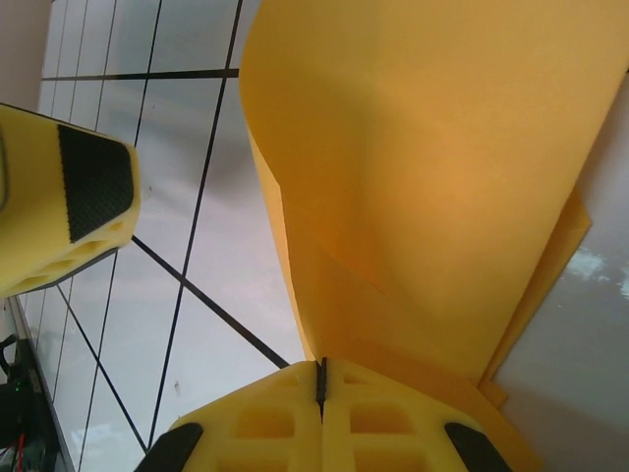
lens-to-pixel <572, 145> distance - 2.9 inches
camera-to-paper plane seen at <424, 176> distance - 3.7 inches
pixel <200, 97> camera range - 7.5 inches
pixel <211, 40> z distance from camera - 7.4 inches
